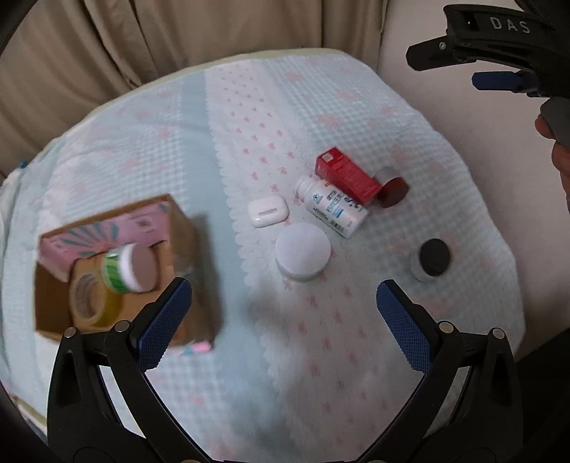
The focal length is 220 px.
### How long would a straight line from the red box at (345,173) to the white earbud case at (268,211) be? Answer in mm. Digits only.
121

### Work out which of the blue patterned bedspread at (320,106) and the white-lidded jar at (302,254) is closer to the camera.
white-lidded jar

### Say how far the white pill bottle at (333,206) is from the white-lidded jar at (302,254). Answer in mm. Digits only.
75

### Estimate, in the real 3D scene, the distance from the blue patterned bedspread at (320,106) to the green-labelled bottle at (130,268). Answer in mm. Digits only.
454

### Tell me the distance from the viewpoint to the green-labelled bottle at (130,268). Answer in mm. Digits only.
217

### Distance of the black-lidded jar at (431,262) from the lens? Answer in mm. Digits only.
227

